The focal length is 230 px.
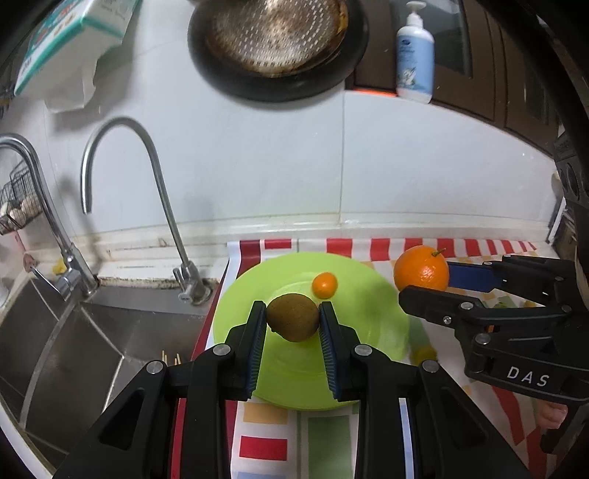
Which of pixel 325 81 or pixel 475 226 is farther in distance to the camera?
pixel 475 226

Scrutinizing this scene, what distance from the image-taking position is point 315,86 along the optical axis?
0.221m

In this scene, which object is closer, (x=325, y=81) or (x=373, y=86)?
(x=325, y=81)

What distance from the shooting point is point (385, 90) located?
282 mm

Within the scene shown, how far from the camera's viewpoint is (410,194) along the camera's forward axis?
32.6 cm

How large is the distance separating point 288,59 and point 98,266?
52.0 cm

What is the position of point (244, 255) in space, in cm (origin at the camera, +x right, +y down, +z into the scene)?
(-7.5, 0.7, 35.6)

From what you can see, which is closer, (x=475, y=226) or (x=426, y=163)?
(x=426, y=163)

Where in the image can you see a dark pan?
(276, 44)

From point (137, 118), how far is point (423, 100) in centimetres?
43.6

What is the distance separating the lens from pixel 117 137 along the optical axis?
0.824ft

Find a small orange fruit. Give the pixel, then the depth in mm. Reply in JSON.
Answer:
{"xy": [324, 284], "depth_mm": 267}

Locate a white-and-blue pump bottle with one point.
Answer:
(414, 61)

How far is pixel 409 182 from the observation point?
1.027ft

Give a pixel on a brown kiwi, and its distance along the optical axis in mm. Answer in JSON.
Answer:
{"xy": [292, 320], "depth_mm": 107}

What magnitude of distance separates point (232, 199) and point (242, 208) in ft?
0.067

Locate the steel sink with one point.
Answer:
[92,331]

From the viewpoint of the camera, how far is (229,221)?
0.353m

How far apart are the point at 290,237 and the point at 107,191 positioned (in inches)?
13.96

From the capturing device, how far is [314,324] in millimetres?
109

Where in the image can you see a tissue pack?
(70, 37)

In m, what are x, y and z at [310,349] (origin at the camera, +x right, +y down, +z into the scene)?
(0.019, 0.105, 0.223)

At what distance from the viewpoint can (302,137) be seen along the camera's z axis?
0.914ft
